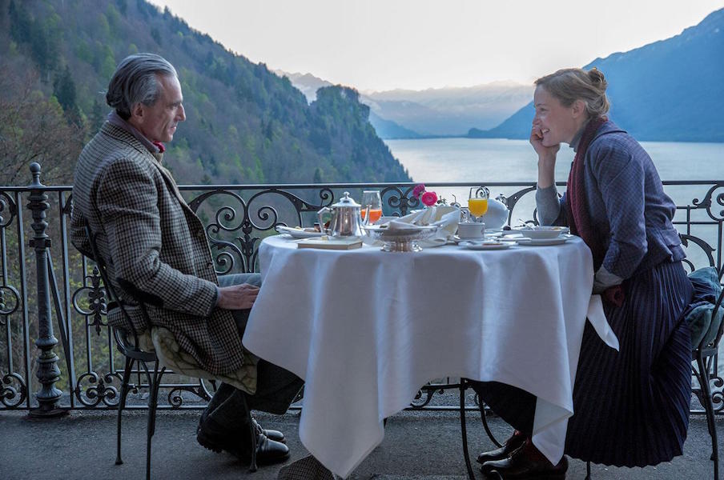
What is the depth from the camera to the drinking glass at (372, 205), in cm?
224.8
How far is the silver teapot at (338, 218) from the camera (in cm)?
199.9
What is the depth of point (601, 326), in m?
1.948
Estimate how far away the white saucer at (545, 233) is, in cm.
199.3
